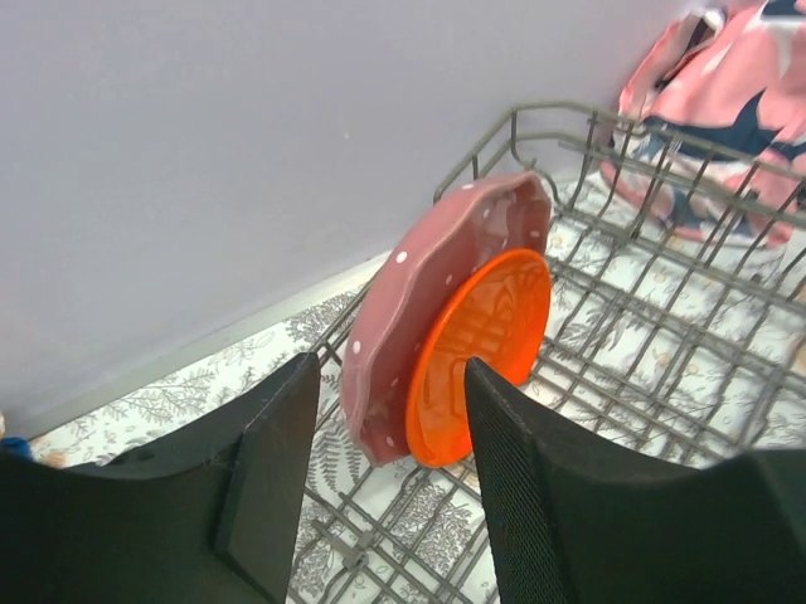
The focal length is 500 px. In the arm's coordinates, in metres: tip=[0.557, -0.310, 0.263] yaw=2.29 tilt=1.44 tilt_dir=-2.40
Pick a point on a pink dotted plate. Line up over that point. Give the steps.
Pink dotted plate: at (496, 214)
Spot straight below the gripper: (435, 506)
Gap right in the image ≈ 0.048 m
Gap up in the image ≈ 0.128 m
Image right, in the arm's axes = (cos(yaw), sin(yaw)) = (cos(2.29), sin(2.29)) = (-0.659, 0.752)
Image up, in the arm's axes = (-sin(yaw), cos(yaw)) = (-0.752, -0.659)
Move = gap right * image right + gap up * image up = 0.048 * (-0.659, 0.752) + 0.128 * (-0.752, -0.659) = (-0.128, -0.048) m
New position = tip + move = (0.557, -0.310) + (-0.128, -0.048) = (0.429, -0.358) m
Length of the move = sqrt((-0.128)^2 + (-0.048)^2) = 0.137 m
Lined up before the move (within 0.02 m)? 0.137 >= 0.02, so no
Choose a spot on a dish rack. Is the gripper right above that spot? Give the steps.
Dish rack: at (673, 352)
Spot straight below the gripper: (435, 506)
Gap right in the image ≈ 0.185 m
Gap up in the image ≈ 0.105 m
Image right, in the arm's axes = (cos(yaw), sin(yaw)) = (cos(2.29), sin(2.29)) = (-0.659, 0.752)
Image up, in the arm's axes = (-sin(yaw), cos(yaw)) = (-0.752, -0.659)
Move = gap right * image right + gap up * image up = 0.185 * (-0.659, 0.752) + 0.105 * (-0.752, -0.659) = (-0.201, 0.070) m
New position = tip + move = (0.557, -0.310) + (-0.201, 0.070) = (0.356, -0.240) m
Length of the move = sqrt((-0.201)^2 + 0.070^2) = 0.213 m
Lined up (within 0.02 m)? 0.213 >= 0.02, so no
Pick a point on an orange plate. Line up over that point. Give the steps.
Orange plate: at (494, 320)
Spot straight below the gripper: (435, 506)
Gap right in the image ≈ 0.046 m
Gap up in the image ≈ 0.095 m
Image right, in the arm's axes = (cos(yaw), sin(yaw)) = (cos(2.29), sin(2.29)) = (-0.659, 0.752)
Image up, in the arm's axes = (-sin(yaw), cos(yaw)) = (-0.752, -0.659)
Move = gap right * image right + gap up * image up = 0.046 * (-0.659, 0.752) + 0.095 * (-0.752, -0.659) = (-0.102, -0.028) m
New position = tip + move = (0.557, -0.310) + (-0.102, -0.028) = (0.455, -0.338) m
Length of the move = sqrt((-0.102)^2 + (-0.028)^2) = 0.106 m
Lined up before the move (within 0.02 m)? 0.106 >= 0.02, so no
